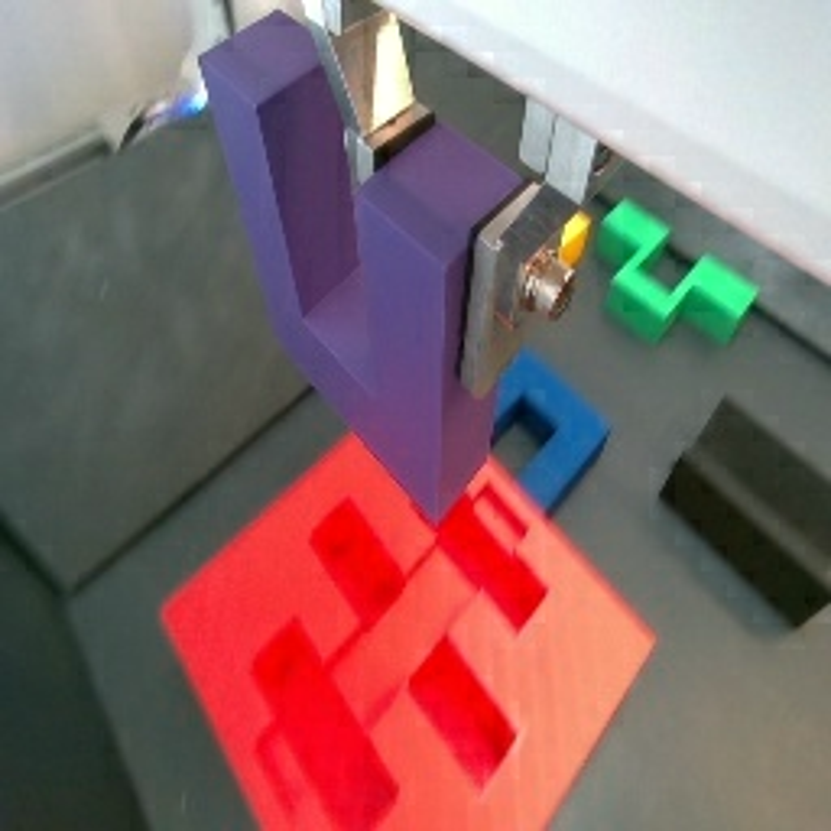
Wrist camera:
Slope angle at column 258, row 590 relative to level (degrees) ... 1°
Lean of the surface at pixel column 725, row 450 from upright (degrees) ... 41°
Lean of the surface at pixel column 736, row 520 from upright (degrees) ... 1°
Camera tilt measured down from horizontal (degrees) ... 51°
